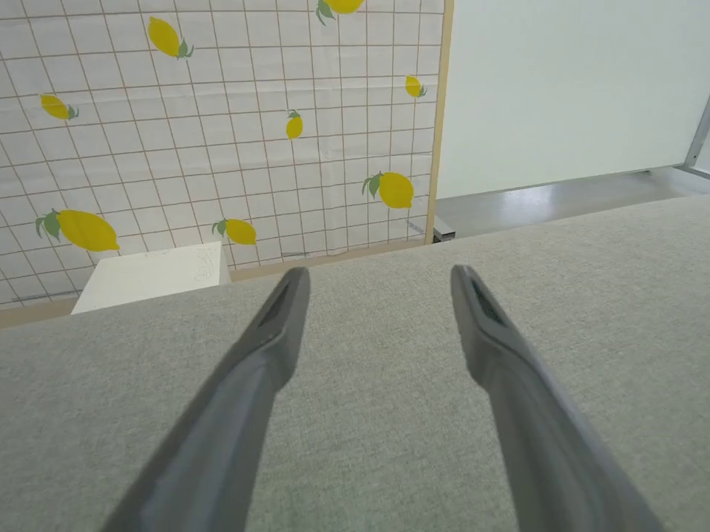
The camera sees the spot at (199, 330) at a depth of 21.8 centimeters.
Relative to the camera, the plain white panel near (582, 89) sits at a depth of 101.5 centimeters.
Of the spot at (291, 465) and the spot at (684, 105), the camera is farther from the spot at (684, 105).
